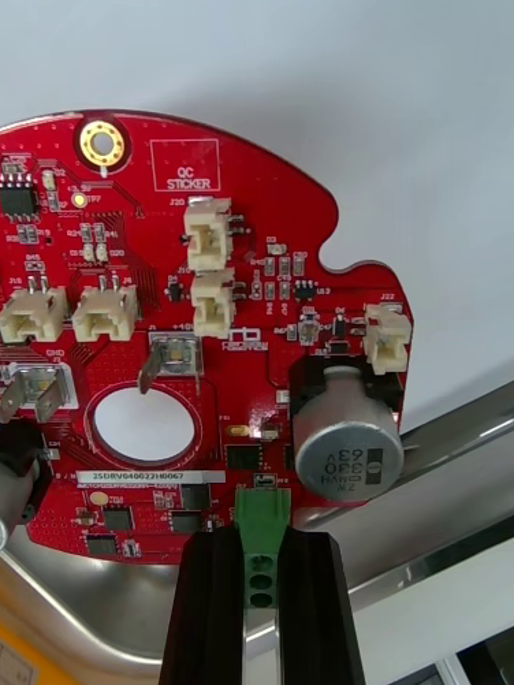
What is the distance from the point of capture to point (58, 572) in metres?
0.153

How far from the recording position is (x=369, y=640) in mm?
233

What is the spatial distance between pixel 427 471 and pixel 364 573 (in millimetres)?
36

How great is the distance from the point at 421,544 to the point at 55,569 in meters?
0.104

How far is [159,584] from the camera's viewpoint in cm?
17.2

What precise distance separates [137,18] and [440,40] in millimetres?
68

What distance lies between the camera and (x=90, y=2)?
0.341 feet

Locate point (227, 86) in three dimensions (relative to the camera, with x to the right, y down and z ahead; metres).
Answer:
(-0.007, -0.057, 0.115)

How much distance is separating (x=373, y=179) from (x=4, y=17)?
3.49 inches

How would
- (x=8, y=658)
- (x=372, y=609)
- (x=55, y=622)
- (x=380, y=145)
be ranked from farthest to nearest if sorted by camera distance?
(x=372, y=609) → (x=8, y=658) → (x=55, y=622) → (x=380, y=145)

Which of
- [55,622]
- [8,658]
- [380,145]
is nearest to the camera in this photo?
[380,145]

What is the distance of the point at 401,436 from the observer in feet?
0.576

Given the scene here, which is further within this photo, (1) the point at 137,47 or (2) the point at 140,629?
(2) the point at 140,629

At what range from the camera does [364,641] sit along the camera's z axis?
23.3 cm

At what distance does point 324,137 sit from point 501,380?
97 millimetres

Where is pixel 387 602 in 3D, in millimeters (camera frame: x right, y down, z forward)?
(52, 104, 223)

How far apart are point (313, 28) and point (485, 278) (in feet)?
0.269

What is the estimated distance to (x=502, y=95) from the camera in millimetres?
124

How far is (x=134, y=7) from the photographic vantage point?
4.15 inches

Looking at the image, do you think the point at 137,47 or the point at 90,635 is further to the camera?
the point at 90,635

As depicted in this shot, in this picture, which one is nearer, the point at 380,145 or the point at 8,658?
the point at 380,145

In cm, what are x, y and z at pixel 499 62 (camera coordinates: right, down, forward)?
(5.8, -6.6, 12.0)

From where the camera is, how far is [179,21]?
108mm
